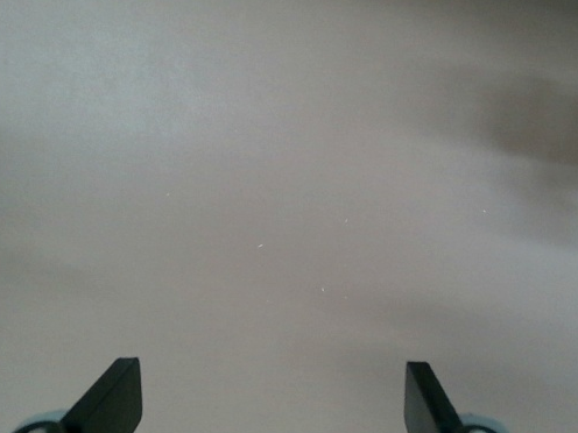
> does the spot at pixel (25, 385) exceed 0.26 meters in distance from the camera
yes
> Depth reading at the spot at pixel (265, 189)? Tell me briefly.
I'd estimate 0.561 meters.
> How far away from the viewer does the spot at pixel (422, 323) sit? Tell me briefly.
About 0.571 meters.
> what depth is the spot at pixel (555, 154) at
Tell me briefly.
Depth: 0.548 meters.
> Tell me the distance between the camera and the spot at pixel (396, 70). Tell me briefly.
Maybe 0.544 meters.
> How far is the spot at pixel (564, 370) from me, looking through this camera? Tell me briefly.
Looks like 0.572 meters.
